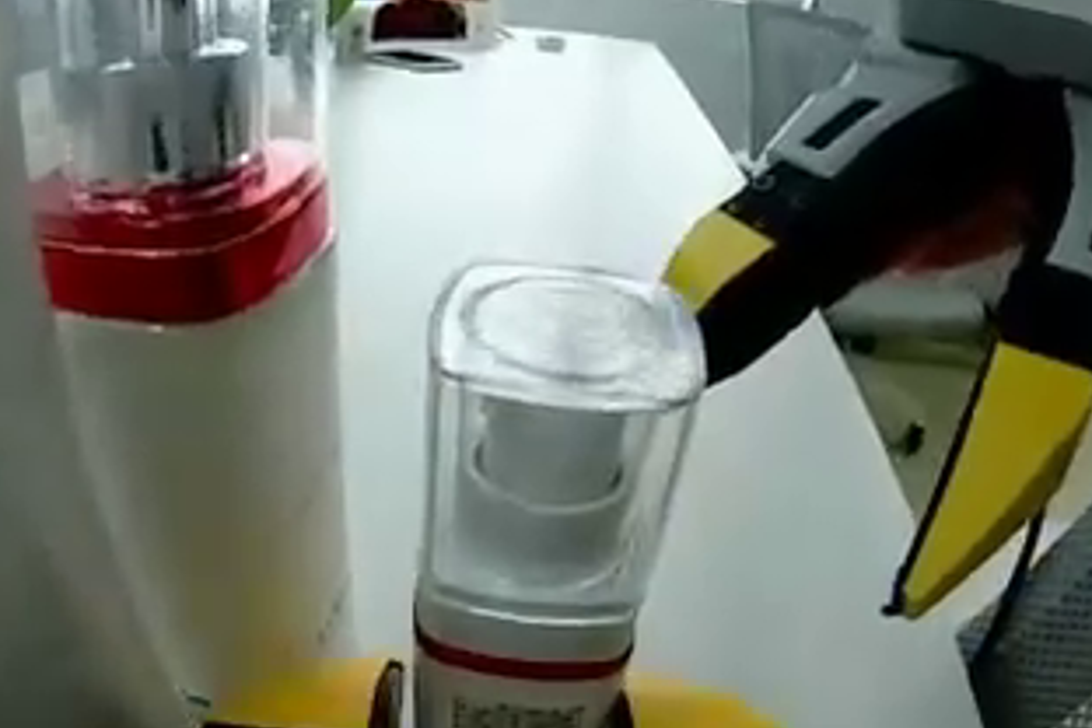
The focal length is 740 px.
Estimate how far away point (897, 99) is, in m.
0.152
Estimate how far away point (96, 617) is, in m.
0.068
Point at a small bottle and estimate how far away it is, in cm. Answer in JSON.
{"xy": [572, 369], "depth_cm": 6.8}
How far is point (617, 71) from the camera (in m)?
1.127
